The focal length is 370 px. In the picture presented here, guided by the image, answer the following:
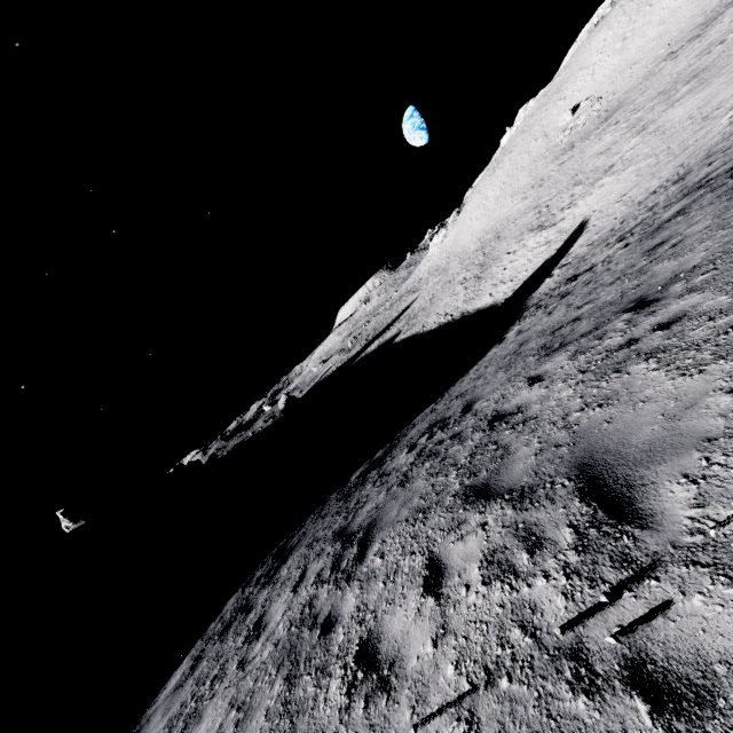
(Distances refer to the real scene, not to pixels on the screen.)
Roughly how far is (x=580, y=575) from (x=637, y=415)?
5.75 feet

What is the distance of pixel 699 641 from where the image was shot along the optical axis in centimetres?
180

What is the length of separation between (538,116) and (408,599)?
81.5m

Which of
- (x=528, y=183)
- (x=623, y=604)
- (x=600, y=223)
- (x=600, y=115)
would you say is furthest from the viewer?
(x=528, y=183)

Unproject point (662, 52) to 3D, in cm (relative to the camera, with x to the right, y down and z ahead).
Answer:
(3352, -3560, 4150)

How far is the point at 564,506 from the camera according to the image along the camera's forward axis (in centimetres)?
320

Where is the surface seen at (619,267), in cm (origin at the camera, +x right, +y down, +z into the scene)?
(685, -269, 994)

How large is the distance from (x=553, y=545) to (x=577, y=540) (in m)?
0.21

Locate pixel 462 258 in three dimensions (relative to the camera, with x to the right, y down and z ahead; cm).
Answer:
(1696, -1920, 6500)

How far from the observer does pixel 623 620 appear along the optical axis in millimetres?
2141

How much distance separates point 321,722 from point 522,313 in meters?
22.3

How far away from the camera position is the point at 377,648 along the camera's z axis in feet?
12.1

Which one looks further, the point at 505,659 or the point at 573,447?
the point at 573,447

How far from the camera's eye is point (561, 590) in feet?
8.52

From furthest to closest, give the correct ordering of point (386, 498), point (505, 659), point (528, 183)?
point (528, 183) > point (386, 498) > point (505, 659)

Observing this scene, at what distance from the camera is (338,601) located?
5.17m

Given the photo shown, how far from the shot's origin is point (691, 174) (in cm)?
1384

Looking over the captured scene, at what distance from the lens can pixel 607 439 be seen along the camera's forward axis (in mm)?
3551

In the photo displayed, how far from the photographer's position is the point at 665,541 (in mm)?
2297

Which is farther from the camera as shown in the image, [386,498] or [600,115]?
[600,115]

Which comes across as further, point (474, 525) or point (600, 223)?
point (600, 223)

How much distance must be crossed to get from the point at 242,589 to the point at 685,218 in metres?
14.5

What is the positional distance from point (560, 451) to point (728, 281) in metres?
2.83
